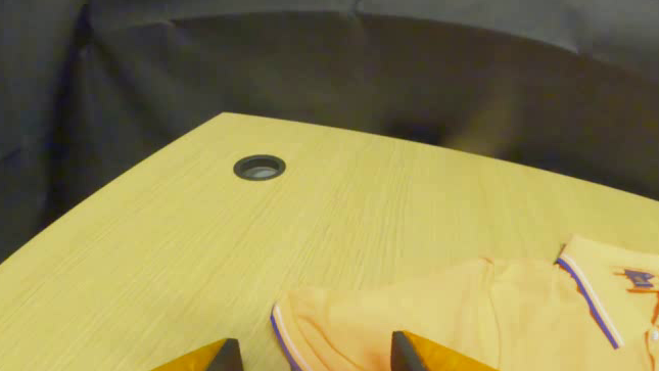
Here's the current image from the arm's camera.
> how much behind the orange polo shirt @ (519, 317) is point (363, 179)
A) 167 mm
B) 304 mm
A) 167 mm
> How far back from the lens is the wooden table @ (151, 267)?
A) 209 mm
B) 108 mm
A) 209 mm
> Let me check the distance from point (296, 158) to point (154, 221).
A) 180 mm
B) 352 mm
A) 180 mm
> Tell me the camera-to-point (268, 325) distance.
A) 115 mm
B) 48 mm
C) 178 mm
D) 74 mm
C) 178 mm
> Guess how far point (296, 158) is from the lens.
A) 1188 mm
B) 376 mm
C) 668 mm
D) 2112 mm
B) 376 mm
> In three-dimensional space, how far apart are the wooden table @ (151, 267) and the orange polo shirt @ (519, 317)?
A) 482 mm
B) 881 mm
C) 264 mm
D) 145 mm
C) 264 mm
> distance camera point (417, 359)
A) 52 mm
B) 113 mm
B) 113 mm
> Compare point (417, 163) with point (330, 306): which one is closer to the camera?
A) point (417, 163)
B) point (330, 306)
B) point (330, 306)
